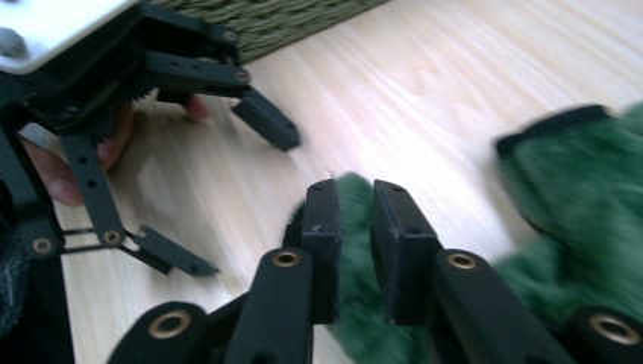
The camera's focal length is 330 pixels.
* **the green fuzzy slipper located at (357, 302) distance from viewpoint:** 5.0 in
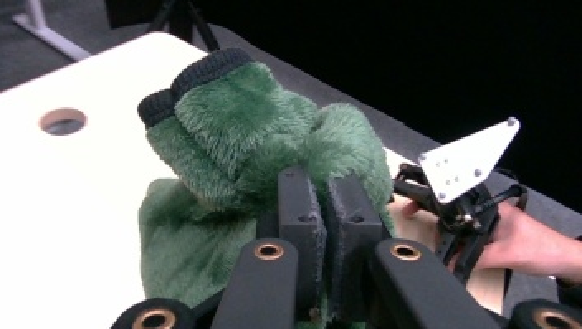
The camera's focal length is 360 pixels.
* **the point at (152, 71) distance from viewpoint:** 20.1 in
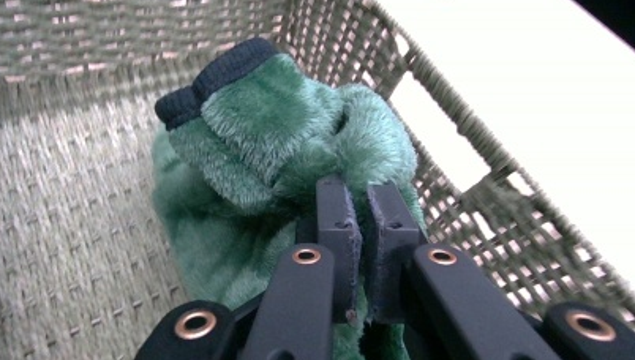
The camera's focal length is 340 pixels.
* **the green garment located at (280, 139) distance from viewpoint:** 4.8 in
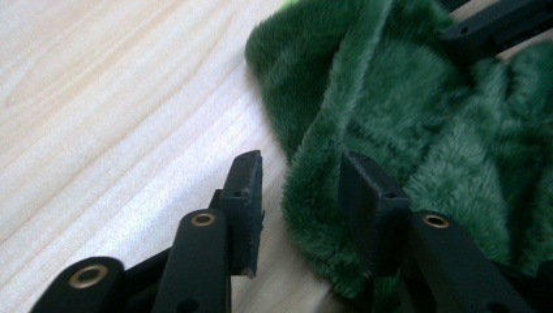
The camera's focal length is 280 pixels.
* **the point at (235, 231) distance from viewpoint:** 3.0 in
